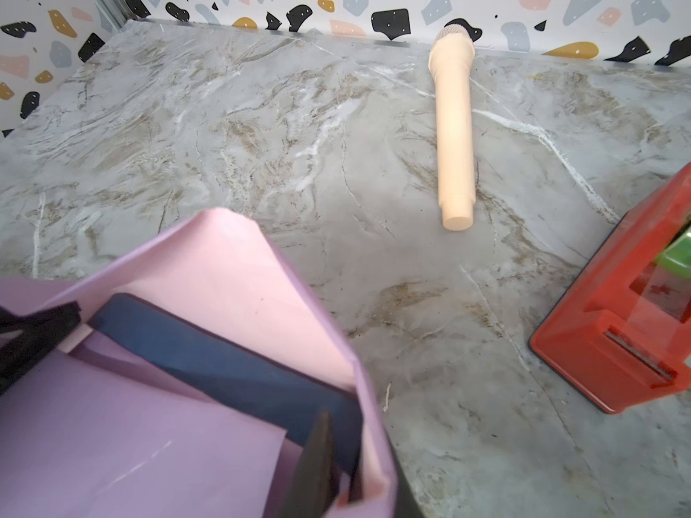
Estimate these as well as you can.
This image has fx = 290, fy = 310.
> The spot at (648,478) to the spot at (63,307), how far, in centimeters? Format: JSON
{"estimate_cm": 31.9}
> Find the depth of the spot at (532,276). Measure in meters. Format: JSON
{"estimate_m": 0.238}
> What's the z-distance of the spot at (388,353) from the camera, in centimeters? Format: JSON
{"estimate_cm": 22.8}
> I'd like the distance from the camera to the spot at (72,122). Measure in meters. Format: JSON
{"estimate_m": 0.420}
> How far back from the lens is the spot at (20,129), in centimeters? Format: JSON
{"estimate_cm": 42.9}
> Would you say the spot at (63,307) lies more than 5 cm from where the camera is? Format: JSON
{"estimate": true}
